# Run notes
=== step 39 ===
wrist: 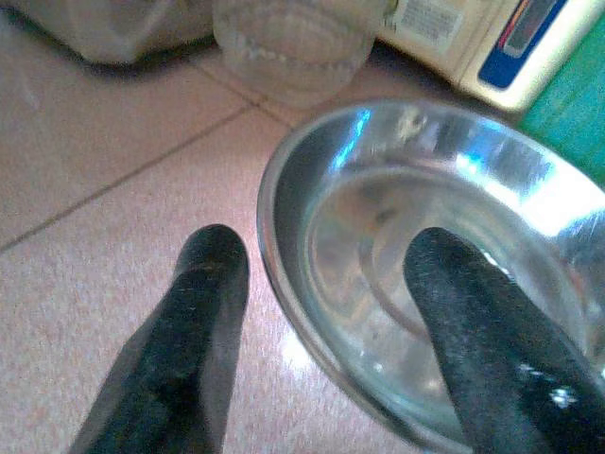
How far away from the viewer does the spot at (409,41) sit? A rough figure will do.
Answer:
Depth: 22 cm.
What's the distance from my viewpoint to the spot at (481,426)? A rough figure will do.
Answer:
The camera is 7 cm from the spot at (481,426).
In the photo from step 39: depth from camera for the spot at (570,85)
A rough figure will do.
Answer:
About 19 cm from the camera.
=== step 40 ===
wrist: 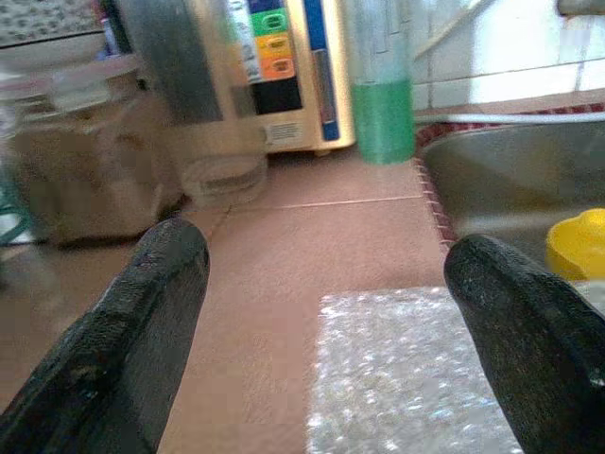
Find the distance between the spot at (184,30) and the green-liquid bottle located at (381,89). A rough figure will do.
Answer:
My estimate is 18 cm.
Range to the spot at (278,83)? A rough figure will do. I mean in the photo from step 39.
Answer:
Its depth is about 22 cm.
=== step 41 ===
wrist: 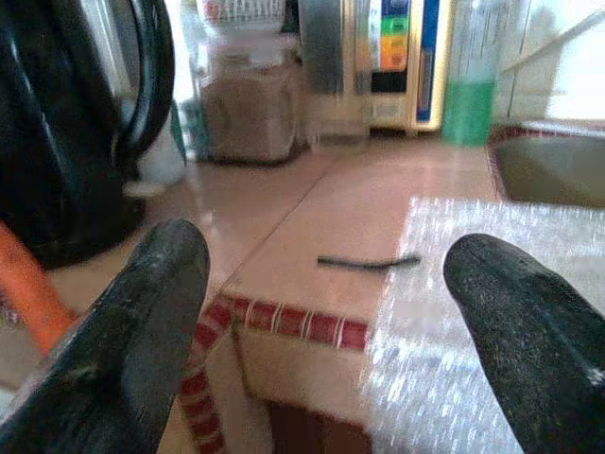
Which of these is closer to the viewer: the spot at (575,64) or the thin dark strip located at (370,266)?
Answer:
I'd say the thin dark strip located at (370,266).
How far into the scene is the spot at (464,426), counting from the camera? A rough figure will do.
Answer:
Maybe 19 cm.
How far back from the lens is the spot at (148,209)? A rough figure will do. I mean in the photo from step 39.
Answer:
The camera is 17 cm from the spot at (148,209).
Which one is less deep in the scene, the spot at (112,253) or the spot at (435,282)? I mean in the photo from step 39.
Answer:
The spot at (435,282) is closest.
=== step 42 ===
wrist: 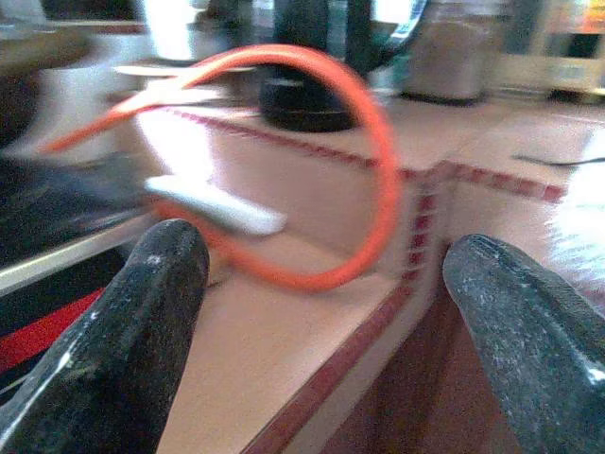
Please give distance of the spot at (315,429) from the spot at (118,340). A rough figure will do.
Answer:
It's about 25 cm.
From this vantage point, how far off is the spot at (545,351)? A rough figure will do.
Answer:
7 cm from the camera.
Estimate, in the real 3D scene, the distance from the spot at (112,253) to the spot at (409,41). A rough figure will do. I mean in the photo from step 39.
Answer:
~19 cm
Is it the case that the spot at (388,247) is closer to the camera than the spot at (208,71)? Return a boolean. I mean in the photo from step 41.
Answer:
true
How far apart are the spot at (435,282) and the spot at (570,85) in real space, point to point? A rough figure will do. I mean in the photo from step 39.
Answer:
I'd say 17 cm.
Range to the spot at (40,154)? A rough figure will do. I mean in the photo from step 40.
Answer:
29 cm.
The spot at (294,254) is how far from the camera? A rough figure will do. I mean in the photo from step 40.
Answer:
The depth is 28 cm.
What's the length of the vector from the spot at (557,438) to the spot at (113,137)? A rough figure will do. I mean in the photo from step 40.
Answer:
It's about 31 cm.
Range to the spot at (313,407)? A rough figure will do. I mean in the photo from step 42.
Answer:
26 cm, roughly.
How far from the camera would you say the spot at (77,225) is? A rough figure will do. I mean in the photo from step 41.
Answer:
The camera is 29 cm from the spot at (77,225).
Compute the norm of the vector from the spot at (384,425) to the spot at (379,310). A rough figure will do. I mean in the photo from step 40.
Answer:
Close to 6 cm.
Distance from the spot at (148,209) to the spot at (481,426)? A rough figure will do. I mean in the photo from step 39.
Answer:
Around 15 cm, point to point.
